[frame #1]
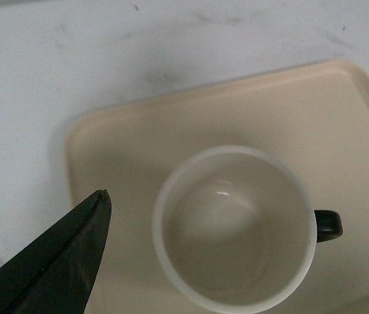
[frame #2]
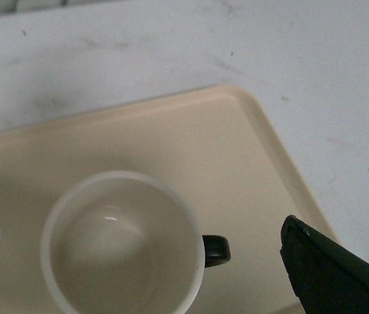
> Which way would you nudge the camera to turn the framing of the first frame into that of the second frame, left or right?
right
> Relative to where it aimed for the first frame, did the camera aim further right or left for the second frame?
right
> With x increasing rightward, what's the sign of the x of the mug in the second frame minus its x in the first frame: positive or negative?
negative
